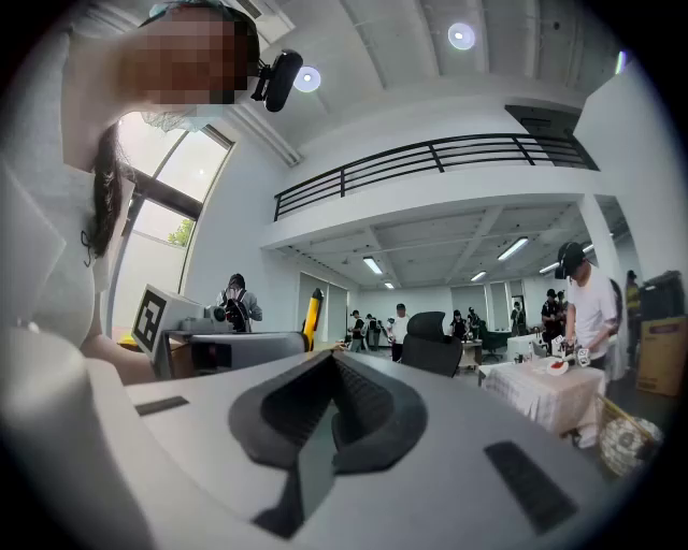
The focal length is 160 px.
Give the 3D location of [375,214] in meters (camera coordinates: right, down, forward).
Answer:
(0.448, -0.749, 1.948)

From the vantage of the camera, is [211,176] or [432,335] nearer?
[432,335]

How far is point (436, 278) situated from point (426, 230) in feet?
7.04

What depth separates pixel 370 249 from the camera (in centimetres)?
336.3

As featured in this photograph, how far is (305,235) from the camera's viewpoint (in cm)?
247.5

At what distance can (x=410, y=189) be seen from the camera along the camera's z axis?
181.1 cm

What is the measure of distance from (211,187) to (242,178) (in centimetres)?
62.5

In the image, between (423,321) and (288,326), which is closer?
(423,321)

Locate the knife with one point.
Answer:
[314,312]

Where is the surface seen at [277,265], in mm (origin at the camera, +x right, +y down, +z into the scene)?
(-1300, -165, 3273)

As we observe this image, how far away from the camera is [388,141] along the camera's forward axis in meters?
2.39

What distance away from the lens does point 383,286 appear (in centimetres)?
481.6

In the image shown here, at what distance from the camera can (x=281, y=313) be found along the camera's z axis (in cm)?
320.4

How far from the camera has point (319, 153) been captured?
3.14 metres

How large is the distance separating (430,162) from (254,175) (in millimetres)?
3256

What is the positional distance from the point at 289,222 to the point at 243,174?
1.47 meters

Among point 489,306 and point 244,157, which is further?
point 489,306

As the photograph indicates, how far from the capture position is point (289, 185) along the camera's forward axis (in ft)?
10.90
